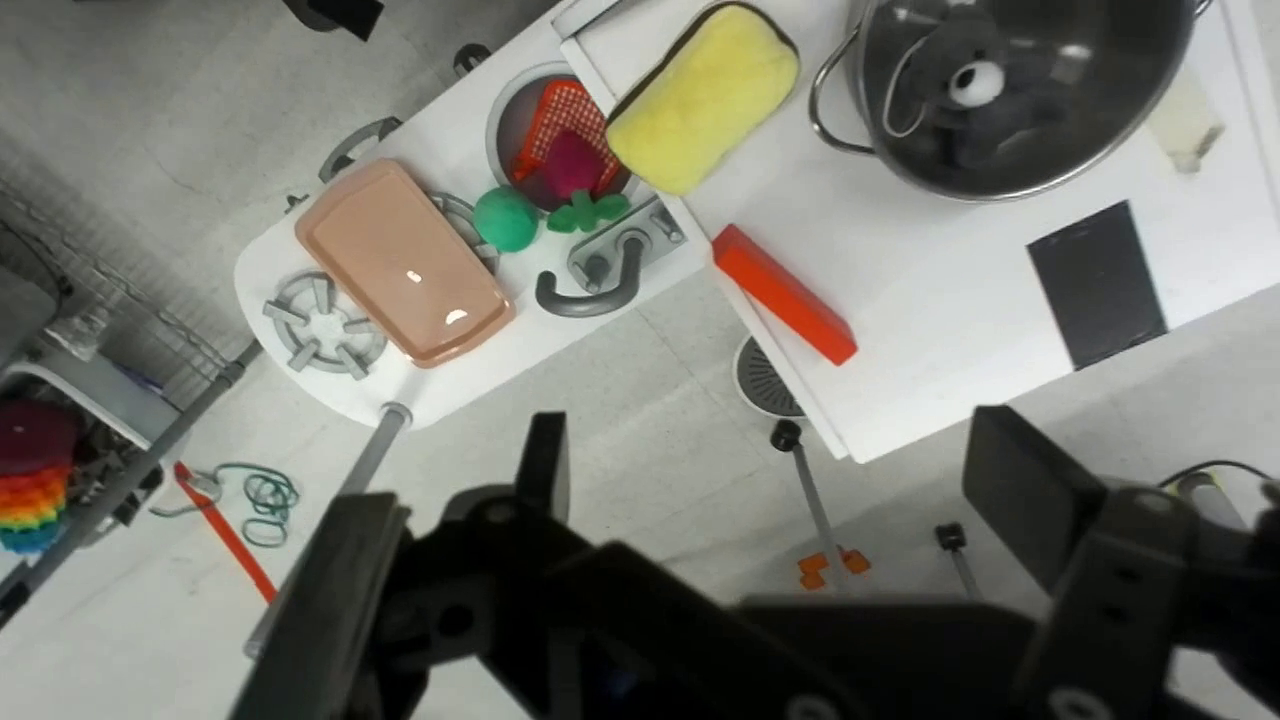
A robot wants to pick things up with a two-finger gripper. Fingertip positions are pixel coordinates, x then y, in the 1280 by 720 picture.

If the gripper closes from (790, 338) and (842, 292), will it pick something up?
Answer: Yes

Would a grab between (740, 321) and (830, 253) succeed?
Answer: Yes

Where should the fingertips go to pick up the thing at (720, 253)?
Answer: [[759, 312], [810, 264]]

